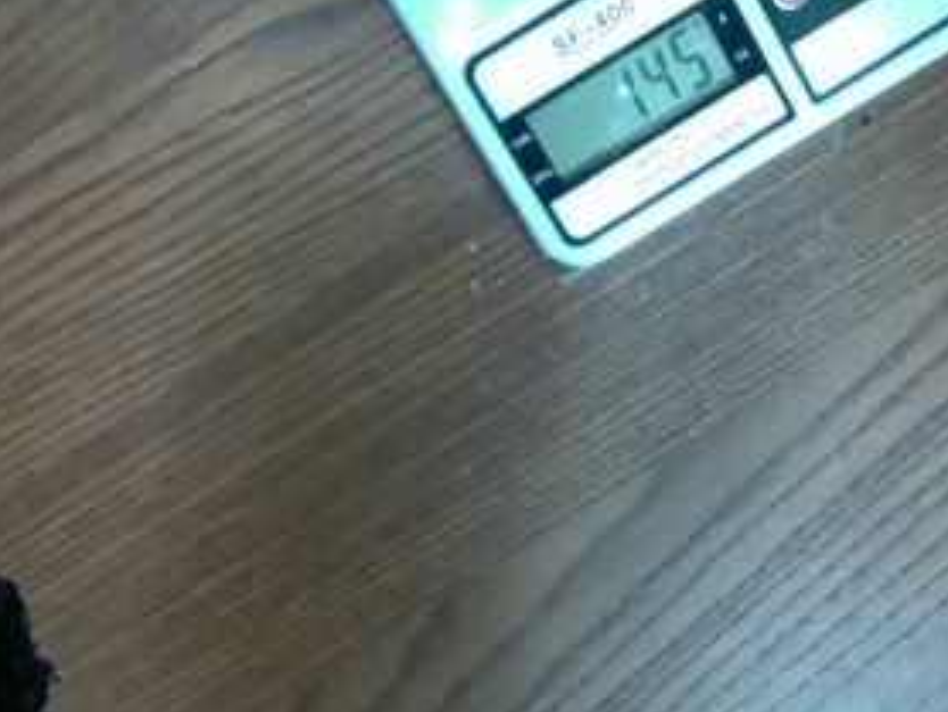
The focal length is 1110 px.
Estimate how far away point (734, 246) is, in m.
0.308
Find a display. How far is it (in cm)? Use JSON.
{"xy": [666, 76], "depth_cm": 28.5}
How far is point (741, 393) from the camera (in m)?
0.312
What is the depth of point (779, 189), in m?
0.307
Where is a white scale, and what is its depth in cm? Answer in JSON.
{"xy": [666, 8], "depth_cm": 27.9}
